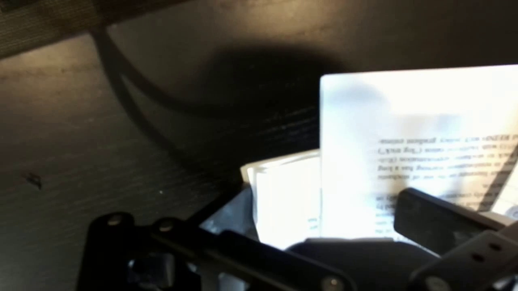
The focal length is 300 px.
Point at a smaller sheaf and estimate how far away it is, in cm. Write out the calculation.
Pixel: (283, 194)
Endpoints: (253, 205), (320, 196)
Apparent size = sqrt((320 - 253)^2 + (205 - 196)^2) = 68 px
Physical size: about 3.3 cm
Depth = focal length * physical size / apparent size = 300 * 3.3 / 68 = 14.6 cm
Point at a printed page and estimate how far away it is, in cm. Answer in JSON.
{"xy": [421, 141], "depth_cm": 13.4}
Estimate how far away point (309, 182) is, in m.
0.140
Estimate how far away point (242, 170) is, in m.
0.138
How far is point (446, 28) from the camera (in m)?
0.119
